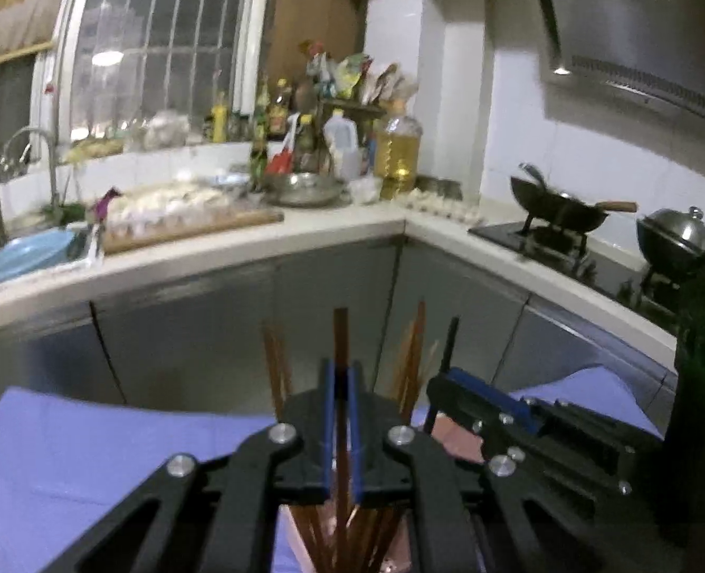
> Which is the more faraway one, pixel (x=296, y=105) or pixel (x=236, y=254)?
pixel (x=296, y=105)
> Along the optical axis, what's the offset from pixel (x=165, y=134) to pixel (x=460, y=173)?
33.7 cm
> Could you estimate how far pixel (x=379, y=297) is from the camera?
92.7 cm
> between pixel (x=182, y=327) and pixel (x=89, y=156) which is further from camera
pixel (x=89, y=156)
